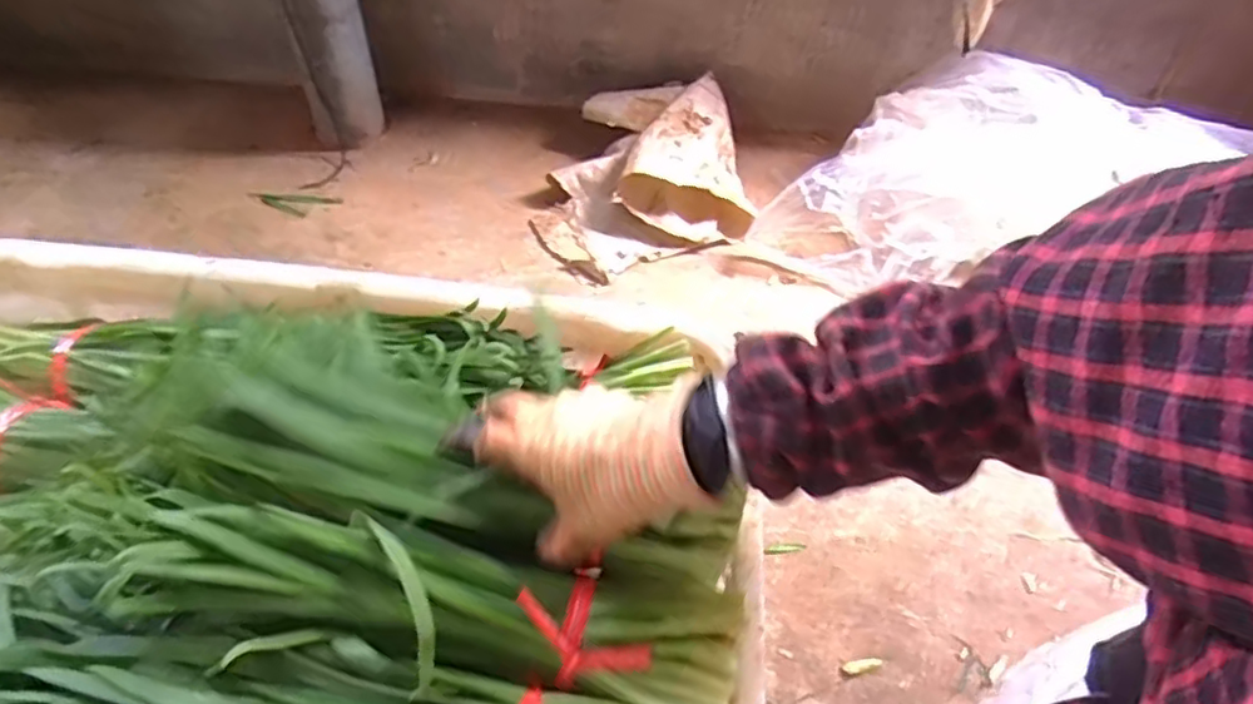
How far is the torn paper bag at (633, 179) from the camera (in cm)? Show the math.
Endpoints: (530, 223), (736, 155)
True size ≈ 33.0 cm
Size in the image = √((736 - 530)² + (223 - 155)²) = 217 px
Focal length ≈ 750 px
Distance from the camera = focal length × true size / size in the image = 750 × 33.0 / 217 = 114.1 cm
